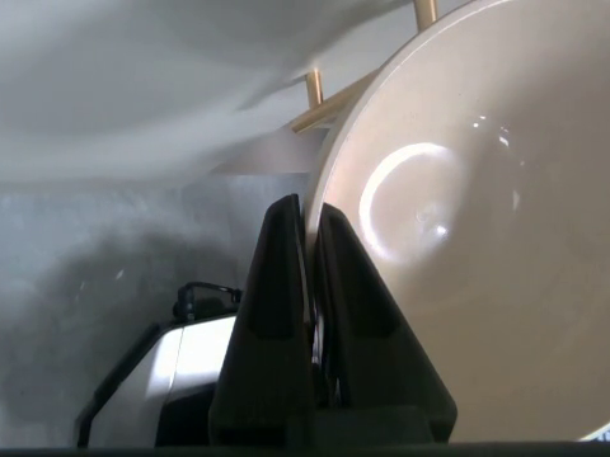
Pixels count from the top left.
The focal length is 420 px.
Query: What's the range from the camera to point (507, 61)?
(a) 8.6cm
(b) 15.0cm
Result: b
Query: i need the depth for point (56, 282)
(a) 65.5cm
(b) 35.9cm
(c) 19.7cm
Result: a
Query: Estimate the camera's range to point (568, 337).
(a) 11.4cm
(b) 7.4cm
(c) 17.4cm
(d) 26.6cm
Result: c
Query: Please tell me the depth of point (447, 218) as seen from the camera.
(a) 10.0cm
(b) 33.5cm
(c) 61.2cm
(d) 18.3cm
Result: d
